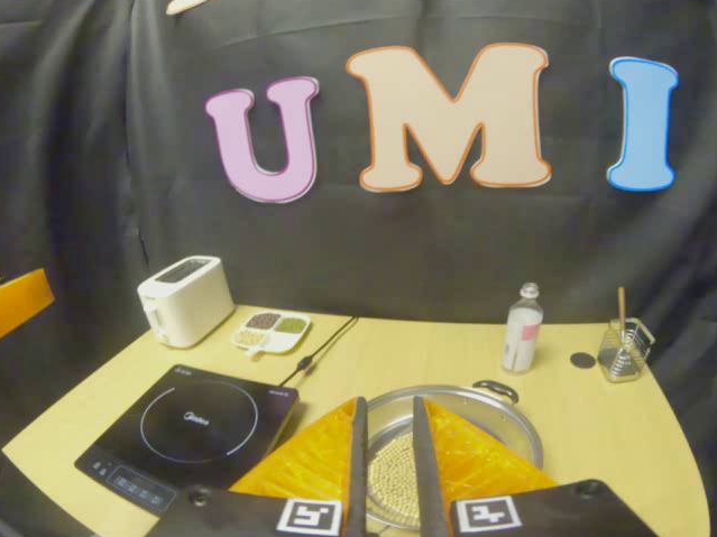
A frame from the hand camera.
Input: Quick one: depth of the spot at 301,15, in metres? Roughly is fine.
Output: About 0.57 metres from the camera.
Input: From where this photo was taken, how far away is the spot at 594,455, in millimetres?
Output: It's roughly 378 millimetres from the lens.
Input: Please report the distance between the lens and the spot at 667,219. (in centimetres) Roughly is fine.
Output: Its depth is about 58 centimetres.
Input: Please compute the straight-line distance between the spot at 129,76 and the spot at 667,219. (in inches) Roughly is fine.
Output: ~54 inches
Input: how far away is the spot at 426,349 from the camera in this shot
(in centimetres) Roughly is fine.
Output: About 71 centimetres from the camera.
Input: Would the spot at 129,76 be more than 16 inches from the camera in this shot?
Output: yes
